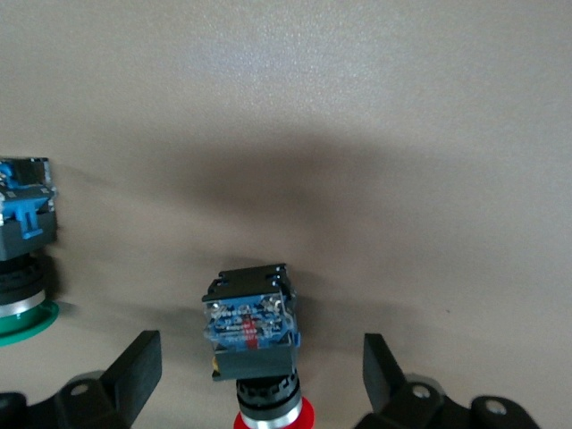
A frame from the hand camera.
- To get the green button at [20, 268] out of the picture by the shortest sideways route, do I slide it right or left? Answer in JSON.
- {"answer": "left"}
- Scanning upward from the bottom edge of the image, which of the red button at [255, 335] or the green button at [20, 268] do you hit last? Answer in JSON.
- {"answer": "the green button"}
- Poking the green button at [20, 268] so it moves toward the image's vertical centre line: right or left side? Answer in JSON.
- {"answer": "left"}
